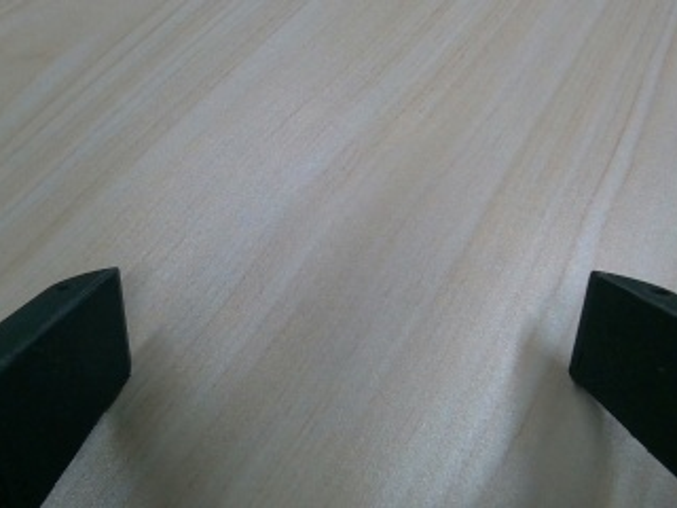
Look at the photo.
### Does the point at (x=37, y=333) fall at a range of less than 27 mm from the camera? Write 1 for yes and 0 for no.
0

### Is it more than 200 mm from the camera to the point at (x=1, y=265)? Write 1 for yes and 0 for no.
0

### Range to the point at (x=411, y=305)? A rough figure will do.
About 107 mm

